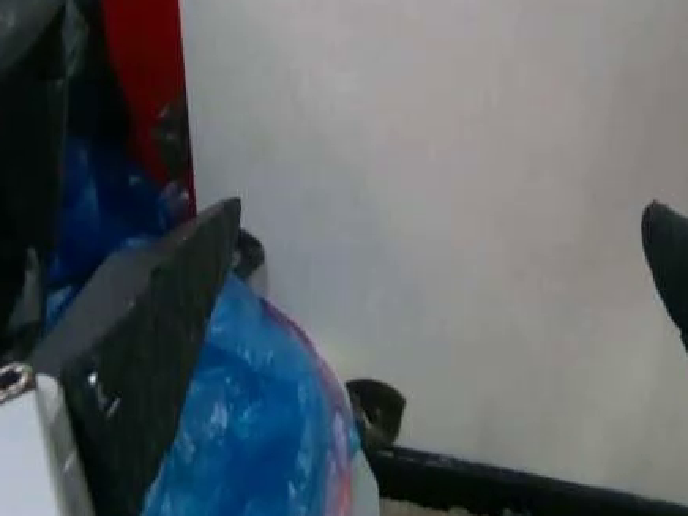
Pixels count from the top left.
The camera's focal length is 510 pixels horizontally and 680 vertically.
> Find a blue bag. Give the pixel, then the depth in centimeters. It may not be in the frame, in which case answer n/a.
(220, 459), 35.2 centimetres
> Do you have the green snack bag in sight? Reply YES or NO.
NO
